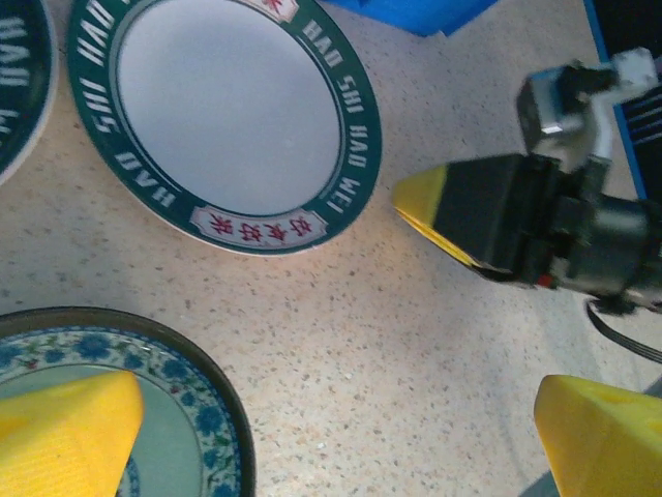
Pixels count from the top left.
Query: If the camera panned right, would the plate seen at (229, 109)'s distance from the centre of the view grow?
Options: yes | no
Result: yes
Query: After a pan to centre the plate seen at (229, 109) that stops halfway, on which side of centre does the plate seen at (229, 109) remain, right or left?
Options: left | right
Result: left
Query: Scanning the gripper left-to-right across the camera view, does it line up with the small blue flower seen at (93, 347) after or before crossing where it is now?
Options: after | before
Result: before
